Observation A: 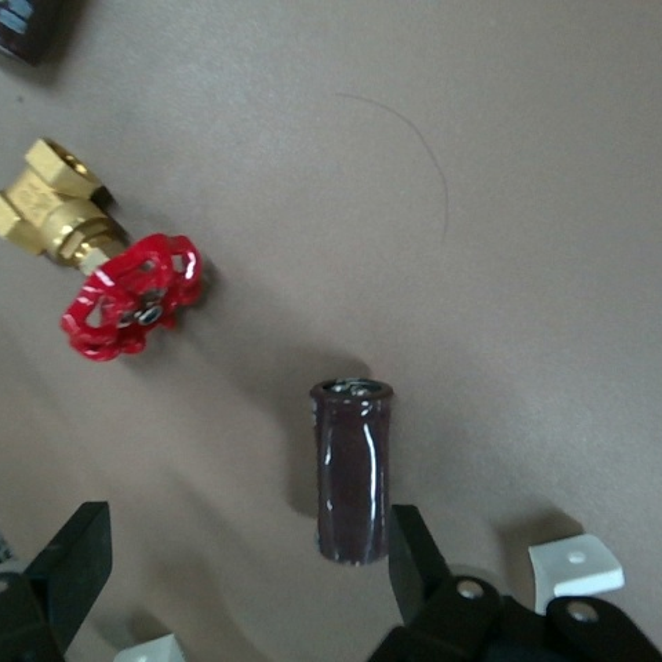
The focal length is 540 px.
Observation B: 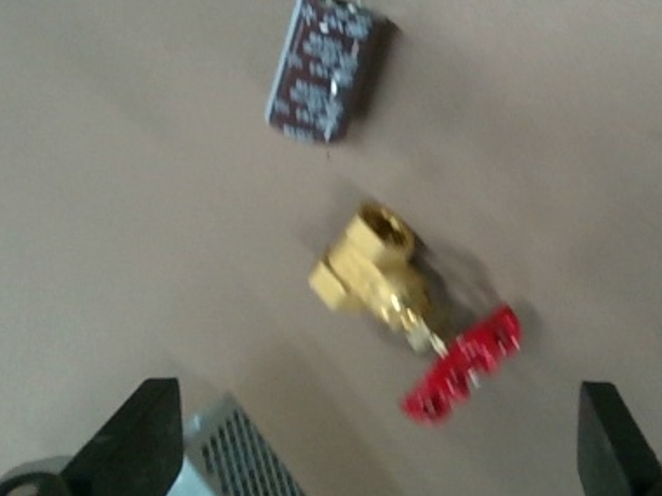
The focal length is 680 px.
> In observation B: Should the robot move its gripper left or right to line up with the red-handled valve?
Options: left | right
right
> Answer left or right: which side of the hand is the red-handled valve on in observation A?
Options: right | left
left
